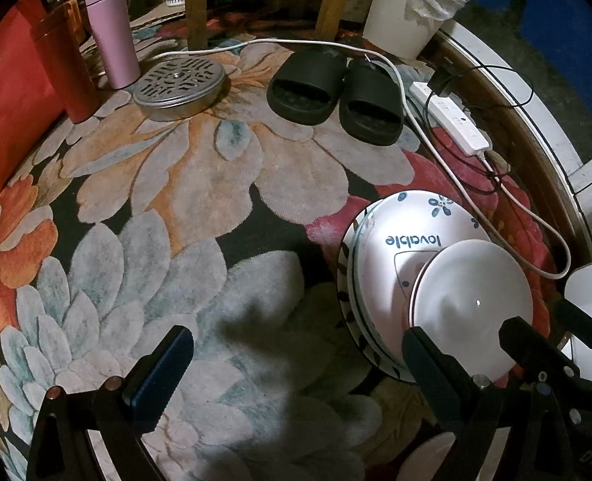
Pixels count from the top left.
Which is closer: the spot at pixel (502,221), the spot at pixel (435,227)?
Answer: the spot at pixel (435,227)
The spot at pixel (242,286) is how far from the spot at pixel (506,162)? [meters]
Answer: 0.596 metres
What's the straight distance from the spot at pixel (435,227) over to the spot at pixel (269,129)? [meters]
Answer: 0.233 metres
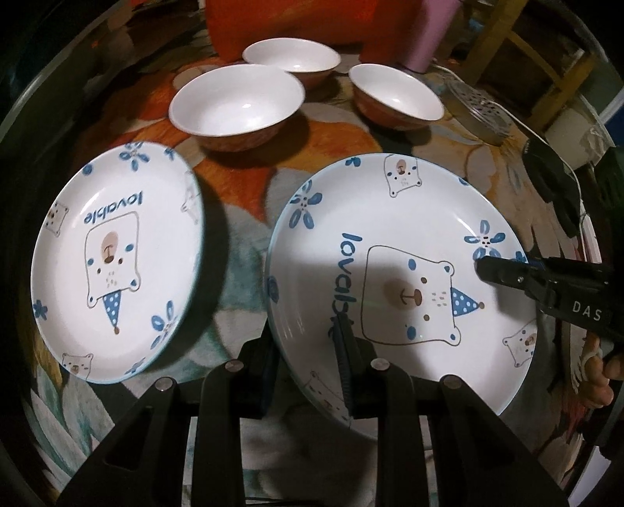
Which is closer: the spot at pixel (399,374), the spot at pixel (171,218)?
Answer: the spot at pixel (399,374)
The spot at pixel (171,218) is how far from the spot at pixel (222,236)? [meters]
Answer: 0.044 metres
What's the straight distance from the spot at pixel (192,202) over to the spot at pixel (238,109)? [meters]
Answer: 0.115 metres
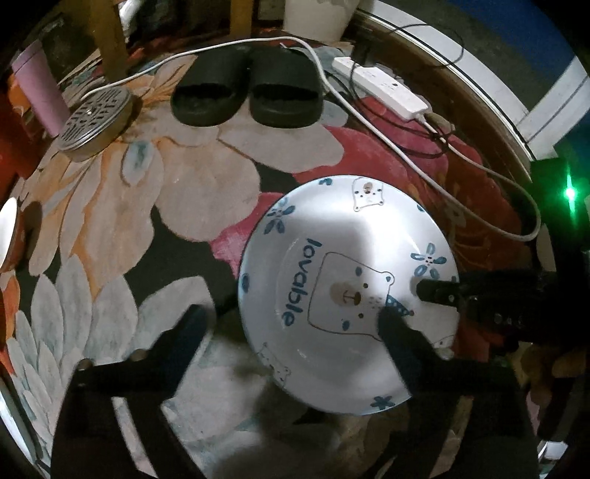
Which is closer: the spot at pixel (202,391), the spot at pixel (375,225)?
Answer: the spot at pixel (202,391)
The spot at pixel (371,332) is how far from the spot at pixel (363,418)? [meters]
Answer: 0.087 metres
What's the straight distance from the spot at pixel (202,391) over to the spot at pixel (375,225)? [meters]
Answer: 0.205 metres
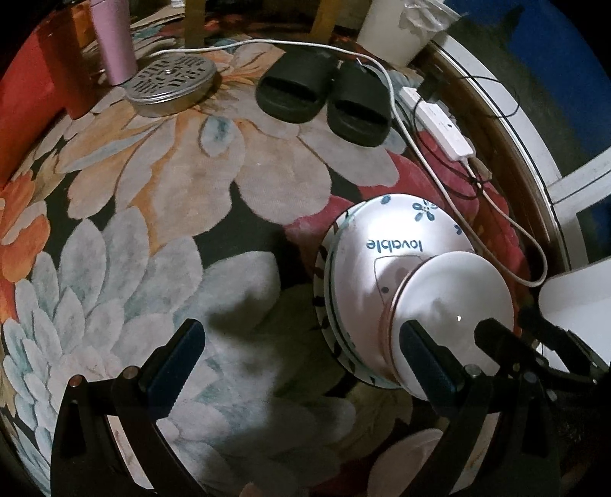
Which is closer: the spot at pixel (295,241), the spot at pixel (298,366)?
Answer: the spot at pixel (298,366)
The spot at pixel (436,260) is how far from the spot at pixel (298,366)? [meters]
Answer: 0.149 metres
What's the straight distance from the spot at pixel (235,142) over to the spot at pixel (146,278)? [meters]
Answer: 0.180 metres
